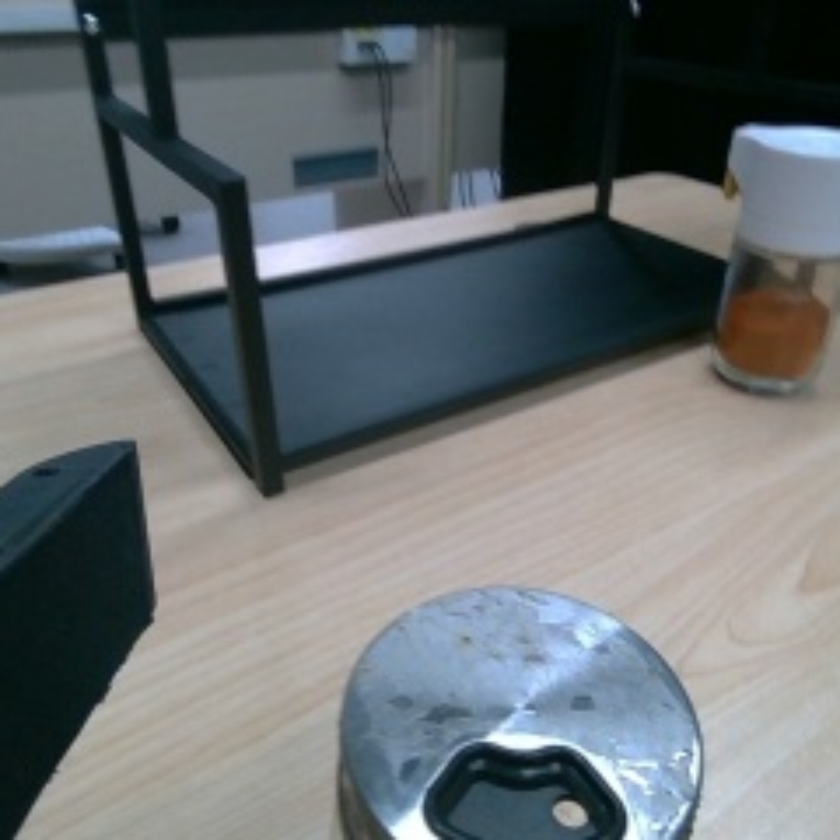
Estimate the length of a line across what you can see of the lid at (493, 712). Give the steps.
Actual size ≈ 6.0 cm
Edges: (341, 712), (694, 712)
Apparent size = 694 - 341 = 353 px
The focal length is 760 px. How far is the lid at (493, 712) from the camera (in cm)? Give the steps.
Depth = focal length × actual size / apparent size = 760 × 6.0 / 353 = 12.9 cm
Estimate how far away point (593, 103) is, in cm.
131.4
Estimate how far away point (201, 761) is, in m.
0.236
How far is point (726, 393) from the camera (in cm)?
45.3
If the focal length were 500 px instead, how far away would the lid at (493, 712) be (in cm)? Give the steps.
Depth = focal length × actual size / apparent size = 500 × 6.0 / 353 = 8.5 cm
